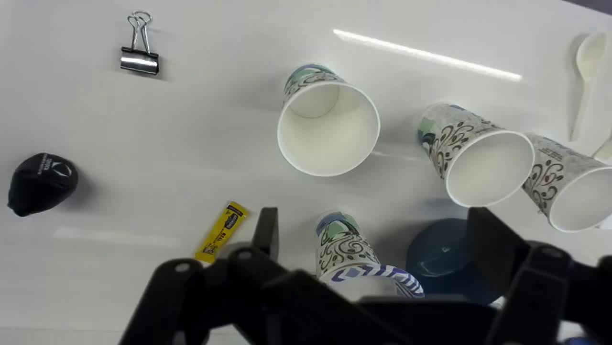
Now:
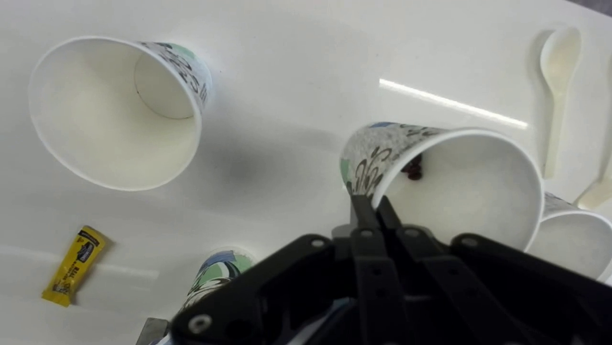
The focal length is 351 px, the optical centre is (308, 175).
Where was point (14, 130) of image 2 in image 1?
[188, 134]
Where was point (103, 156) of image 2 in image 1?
[300, 154]
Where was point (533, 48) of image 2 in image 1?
[572, 48]
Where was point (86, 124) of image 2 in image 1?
[286, 133]
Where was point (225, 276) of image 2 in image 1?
[346, 230]
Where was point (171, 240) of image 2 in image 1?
[293, 208]
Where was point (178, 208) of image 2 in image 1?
[301, 183]
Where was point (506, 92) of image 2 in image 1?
[549, 80]
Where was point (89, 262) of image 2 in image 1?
[234, 228]
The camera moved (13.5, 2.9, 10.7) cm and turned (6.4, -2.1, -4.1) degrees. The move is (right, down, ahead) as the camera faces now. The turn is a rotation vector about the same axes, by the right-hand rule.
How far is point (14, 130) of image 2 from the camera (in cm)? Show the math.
Match in image 1: (188, 134)
Lens distortion: small
Without the rotation = (188, 134) rotated by (-6.4, 2.1, 4.1) degrees = (205, 166)
Disparity in x = 205 - 14 = 191 px
Pixels from centre = 205 - 308 = -103 px
Depth = (focal length * move right - pixels from centre * move ahead) / disparity = (351 * 13.5 - (-103) * 10.7) / 191 = (4738.5 - (-1102.1)) / 191 = 5840.6 / 191 = 30.6 cm
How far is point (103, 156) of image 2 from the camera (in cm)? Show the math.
Match in image 1: (300, 154)
Lens distortion: small
Without the rotation = (300, 154) rotated by (-6.4, 2.1, 4.1) degrees = (313, 193)
Disparity in x = 313 - 103 = 210 px
Pixels from centre = 313 - 308 = 5 px
Depth = (focal length * move right - pixels from centre * move ahead) / disparity = (351 * 13.5 - 5 * 10.7) / 210 = (4738.5 - 53.5) / 210 = 4685 / 210 = 22.3 cm
